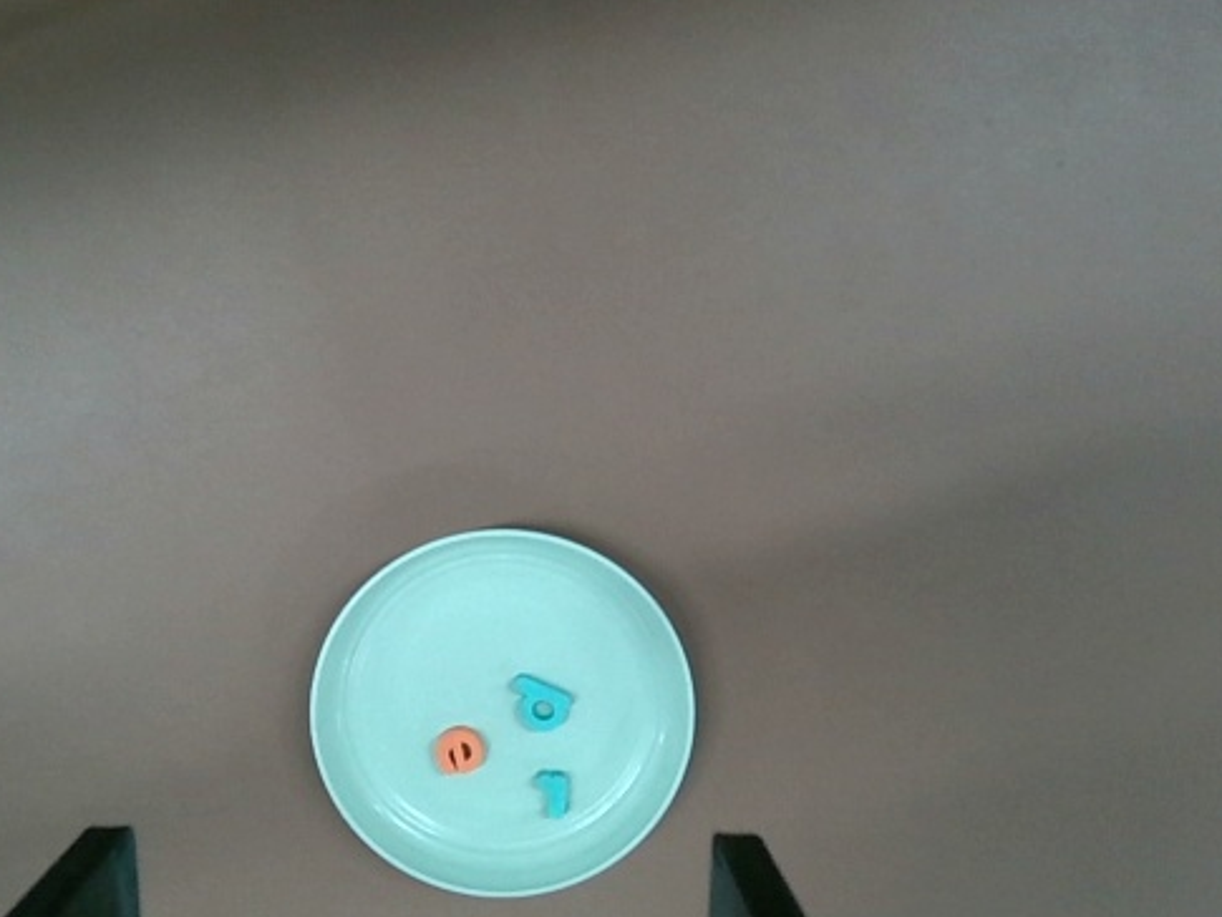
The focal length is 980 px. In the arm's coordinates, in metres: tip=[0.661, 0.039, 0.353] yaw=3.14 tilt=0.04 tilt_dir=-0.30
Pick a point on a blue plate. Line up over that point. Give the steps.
Blue plate: pixel (482, 623)
Spot straight below the gripper: (495, 547)
Offset right in the image ≈ -0.008 m
Offset up in the image ≈ -0.042 m
Image right, in the arm's axes = (cos(yaw), sin(yaw)) = (cos(3.14), sin(3.14)) = (-1.000, 0.002)
Image up, in the arm's axes = (-sin(yaw), cos(yaw)) = (-0.002, -1.000)
Move = offset right × image right + offset up × image up = -0.008 × (-1.000, 0.002) + (-0.042) × (-0.002, -1.000) = (0.008, 0.042) m
Goal = tip + move = (0.661, 0.039) + (0.008, 0.042) = (0.669, 0.081) m
Distance to move = √(0.008² + 0.042²) = 0.043 m
Lined up before the move (within 0.02 m)? 0.043 ≥ 0.02, so no
